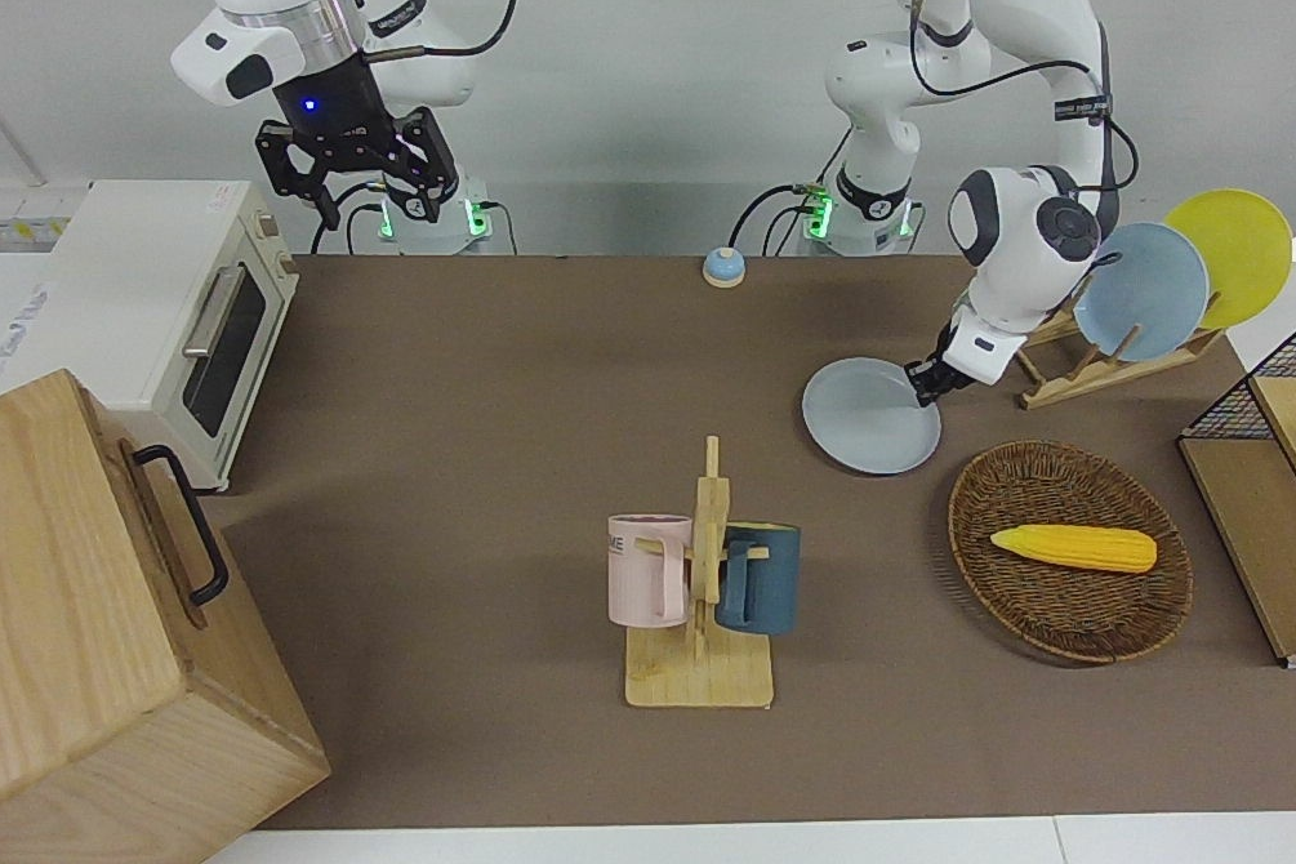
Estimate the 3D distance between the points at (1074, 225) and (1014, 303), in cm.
9.7
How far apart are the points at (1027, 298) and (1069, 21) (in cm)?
28.7
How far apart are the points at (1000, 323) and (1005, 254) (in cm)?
8.1
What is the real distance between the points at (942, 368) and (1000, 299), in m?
0.151
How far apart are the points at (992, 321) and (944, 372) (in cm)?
13.4
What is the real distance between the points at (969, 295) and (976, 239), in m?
0.069
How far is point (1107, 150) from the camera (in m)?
0.869
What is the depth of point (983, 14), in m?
0.838
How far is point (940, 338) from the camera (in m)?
0.973
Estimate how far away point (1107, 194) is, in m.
0.864
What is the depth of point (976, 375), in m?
0.882
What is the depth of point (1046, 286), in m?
0.807
